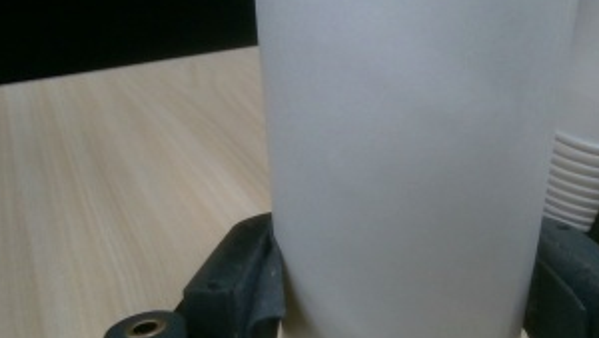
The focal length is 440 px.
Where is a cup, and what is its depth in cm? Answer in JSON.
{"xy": [406, 185], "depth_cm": 6.1}
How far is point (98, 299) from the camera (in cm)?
17.5
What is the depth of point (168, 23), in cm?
82.2
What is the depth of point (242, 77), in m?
0.38
